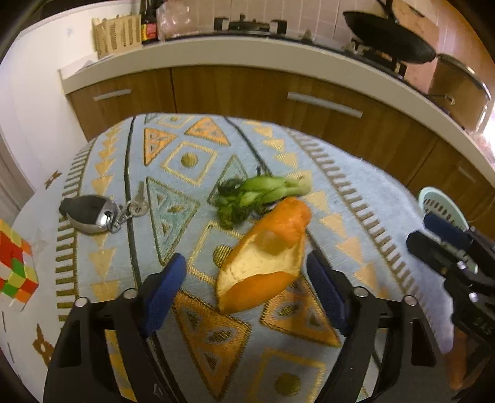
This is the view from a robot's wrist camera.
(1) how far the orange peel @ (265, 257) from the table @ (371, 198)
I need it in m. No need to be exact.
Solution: Close to 0.15 meters.
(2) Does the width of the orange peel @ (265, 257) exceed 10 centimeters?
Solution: no
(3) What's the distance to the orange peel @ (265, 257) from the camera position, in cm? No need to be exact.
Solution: Roughly 11 centimeters from the viewpoint.
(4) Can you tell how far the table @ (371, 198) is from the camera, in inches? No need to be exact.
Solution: Maybe 7 inches.
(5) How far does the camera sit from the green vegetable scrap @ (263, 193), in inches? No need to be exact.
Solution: The camera is 6 inches from the green vegetable scrap @ (263, 193).
